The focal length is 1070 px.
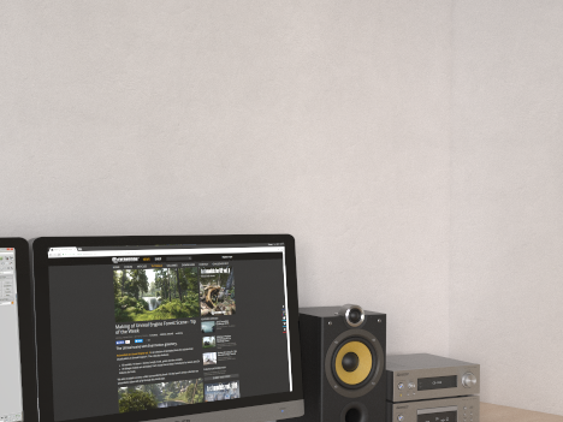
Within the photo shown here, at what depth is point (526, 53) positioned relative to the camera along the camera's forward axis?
3198 mm

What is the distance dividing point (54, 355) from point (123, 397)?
19 cm

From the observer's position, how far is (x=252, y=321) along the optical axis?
2628mm

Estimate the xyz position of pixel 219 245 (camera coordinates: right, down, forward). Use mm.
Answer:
(-150, 85, 2590)

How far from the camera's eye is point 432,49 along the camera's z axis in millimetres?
3345

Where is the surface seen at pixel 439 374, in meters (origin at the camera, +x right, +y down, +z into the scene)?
(0.43, 0.44, 2.86)

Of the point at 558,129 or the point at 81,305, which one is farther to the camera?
the point at 558,129

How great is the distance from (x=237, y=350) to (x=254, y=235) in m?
0.29

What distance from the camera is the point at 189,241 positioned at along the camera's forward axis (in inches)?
99.9

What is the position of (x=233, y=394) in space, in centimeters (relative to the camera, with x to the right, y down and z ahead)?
(-11, 44, 257)

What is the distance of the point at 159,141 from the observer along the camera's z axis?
8.65ft

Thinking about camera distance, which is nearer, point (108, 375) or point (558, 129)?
point (108, 375)

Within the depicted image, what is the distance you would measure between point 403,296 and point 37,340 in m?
1.33

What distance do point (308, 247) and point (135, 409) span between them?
0.78 metres

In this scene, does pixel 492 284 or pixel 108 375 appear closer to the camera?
pixel 108 375

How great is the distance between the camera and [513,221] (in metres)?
3.23

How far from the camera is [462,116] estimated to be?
338 cm

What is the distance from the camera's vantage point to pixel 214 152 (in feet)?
9.04

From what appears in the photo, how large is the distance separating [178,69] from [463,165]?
1109mm

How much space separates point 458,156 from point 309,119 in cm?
64

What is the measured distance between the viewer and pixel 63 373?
2312mm

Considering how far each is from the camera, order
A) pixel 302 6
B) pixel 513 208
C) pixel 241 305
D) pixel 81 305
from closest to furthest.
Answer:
pixel 81 305
pixel 241 305
pixel 302 6
pixel 513 208

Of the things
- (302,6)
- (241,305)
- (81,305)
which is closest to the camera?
(81,305)
